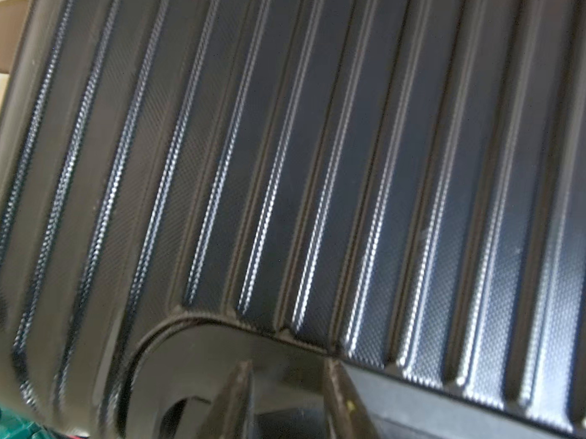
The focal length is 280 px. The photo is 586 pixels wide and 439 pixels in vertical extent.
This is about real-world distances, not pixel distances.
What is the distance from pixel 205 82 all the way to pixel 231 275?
70 millimetres

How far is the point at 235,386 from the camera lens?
7.9cm

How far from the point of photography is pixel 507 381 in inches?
3.79

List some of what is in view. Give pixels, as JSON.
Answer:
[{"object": "handle mount", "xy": [191, 356]}]

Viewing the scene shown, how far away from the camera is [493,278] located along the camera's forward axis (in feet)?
0.321

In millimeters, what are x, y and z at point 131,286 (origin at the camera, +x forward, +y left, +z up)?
(105, 60, -23)

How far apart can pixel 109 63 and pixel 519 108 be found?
156 mm

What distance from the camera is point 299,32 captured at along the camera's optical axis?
0.107 meters

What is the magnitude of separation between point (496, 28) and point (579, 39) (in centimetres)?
2.9

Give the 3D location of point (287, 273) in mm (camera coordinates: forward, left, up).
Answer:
(100, 2, -18)

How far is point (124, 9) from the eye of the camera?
11.1 cm

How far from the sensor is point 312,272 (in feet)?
0.327

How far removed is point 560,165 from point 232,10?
13.1 centimetres

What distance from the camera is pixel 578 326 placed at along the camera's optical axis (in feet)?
0.320

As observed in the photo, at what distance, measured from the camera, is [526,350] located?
96 millimetres
